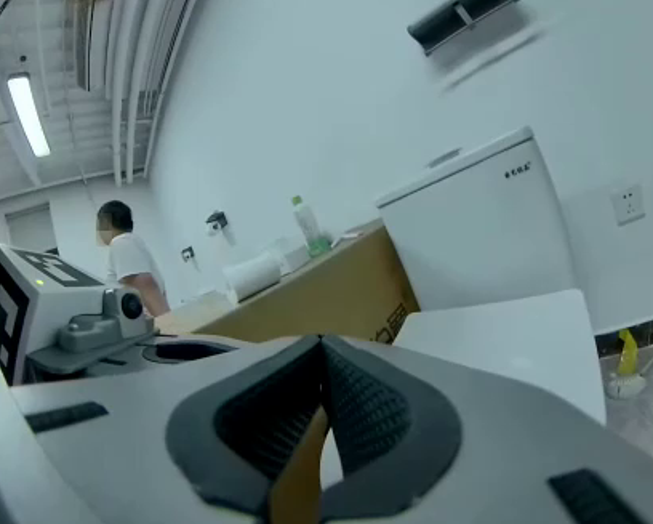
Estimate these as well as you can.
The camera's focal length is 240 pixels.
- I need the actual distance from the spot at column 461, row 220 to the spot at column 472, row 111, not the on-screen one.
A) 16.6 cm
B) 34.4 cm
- B
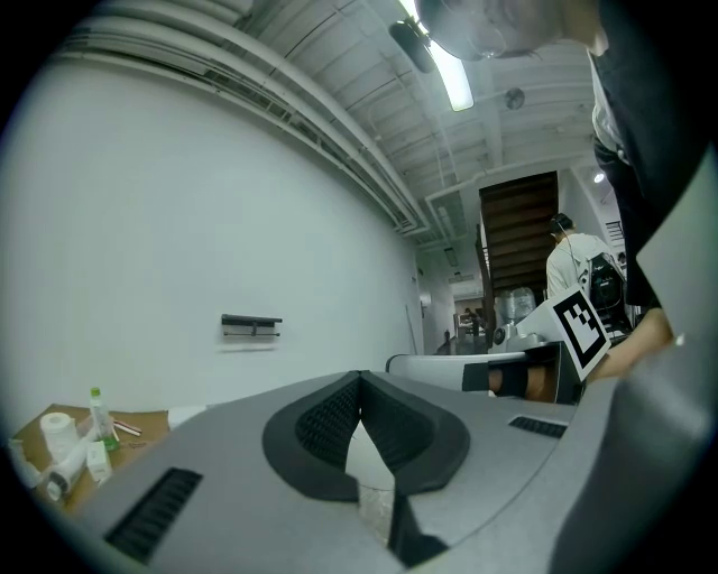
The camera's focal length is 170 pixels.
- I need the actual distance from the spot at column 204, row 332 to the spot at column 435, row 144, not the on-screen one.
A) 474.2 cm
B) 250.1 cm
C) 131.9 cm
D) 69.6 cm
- B
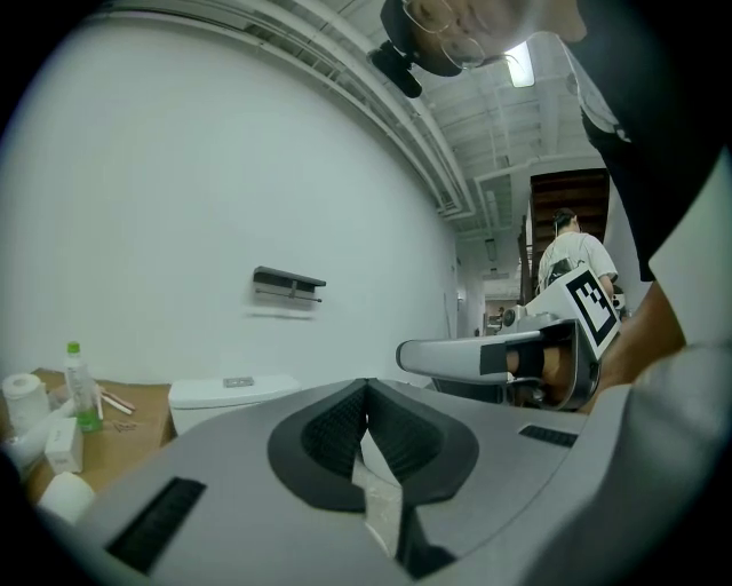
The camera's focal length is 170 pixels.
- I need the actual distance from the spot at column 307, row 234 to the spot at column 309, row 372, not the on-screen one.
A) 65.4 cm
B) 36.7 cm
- A
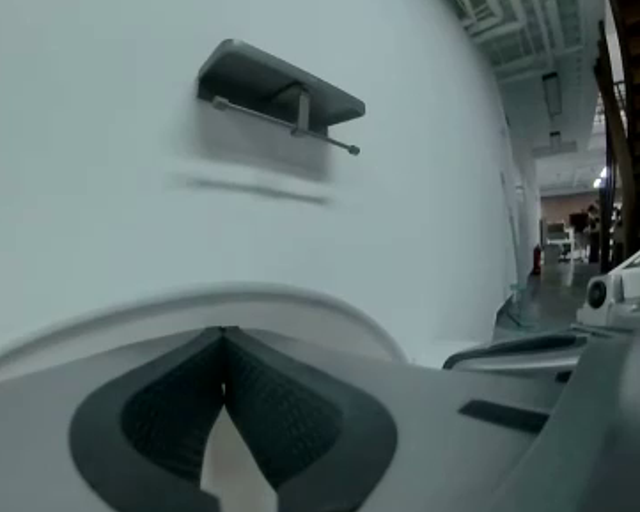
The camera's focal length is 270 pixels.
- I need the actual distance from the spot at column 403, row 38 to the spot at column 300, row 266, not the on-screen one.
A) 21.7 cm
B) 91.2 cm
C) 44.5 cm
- B
